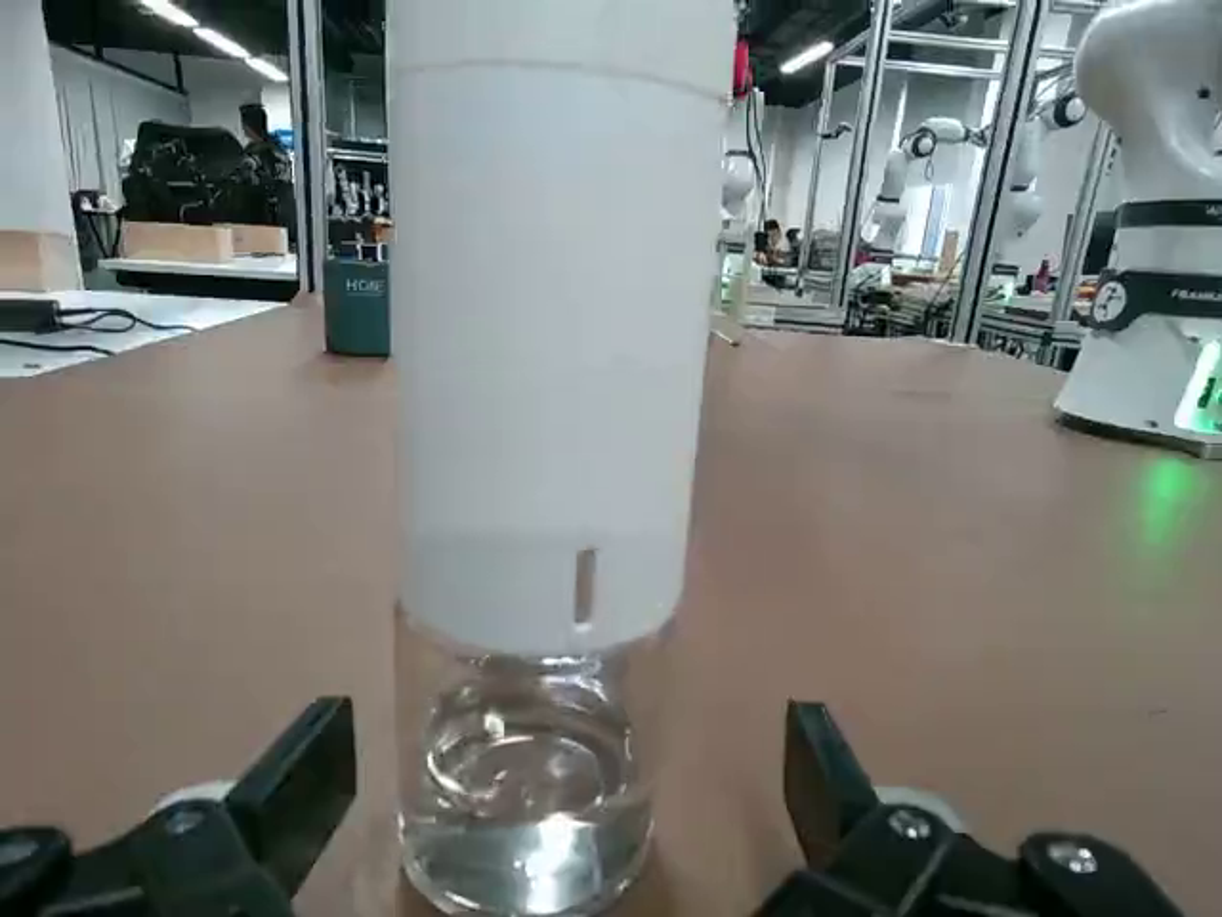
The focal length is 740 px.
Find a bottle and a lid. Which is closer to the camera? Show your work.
Bottle: at (527, 784), depth ≈ 15.0 cm
Lid: at (556, 323), depth ≈ 12.1 cm
Compare the depths: 12.1 < 15.0
Closer to the camera: lid
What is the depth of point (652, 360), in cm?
12.8
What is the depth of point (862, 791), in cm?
10.7
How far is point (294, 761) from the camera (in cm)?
11.5
